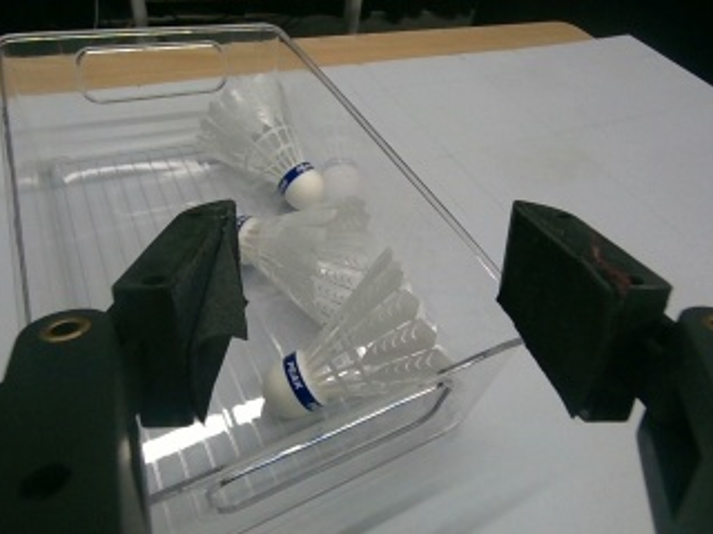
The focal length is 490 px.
| lens-to-point (571, 152) distance | 414 millimetres |
| viewer distance to point (388, 99) | 423 millimetres |
| point (491, 290) depth | 190 millimetres |
| depth at point (433, 392) | 166 millimetres |
| depth at point (562, 150) | 413 millimetres |
| distance from camera to point (105, 152) | 315 millimetres |
